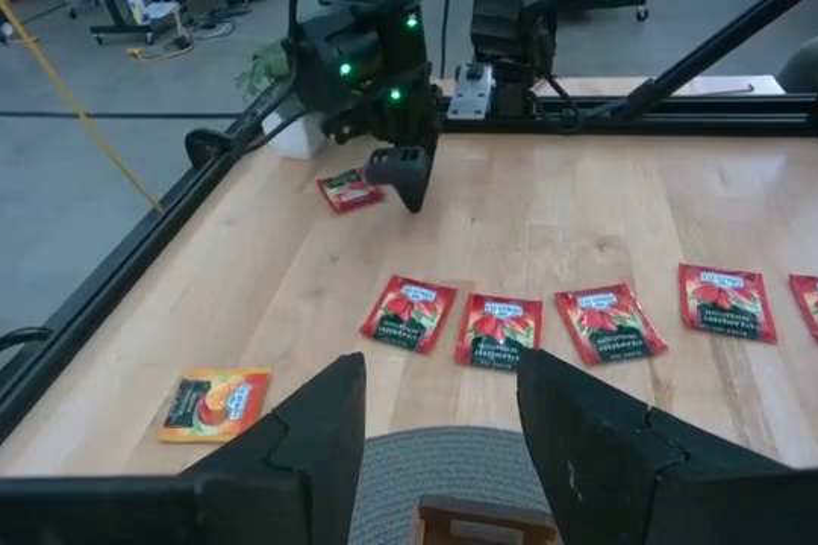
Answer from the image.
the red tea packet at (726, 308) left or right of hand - Right.
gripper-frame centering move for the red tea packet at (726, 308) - Right by 26.7cm, down by 10.6cm.
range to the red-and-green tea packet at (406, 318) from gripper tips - 32.5cm.
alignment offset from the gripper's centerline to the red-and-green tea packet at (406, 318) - Right by 0.2cm, down by 12.7cm.
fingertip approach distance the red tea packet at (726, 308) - 27.6cm.
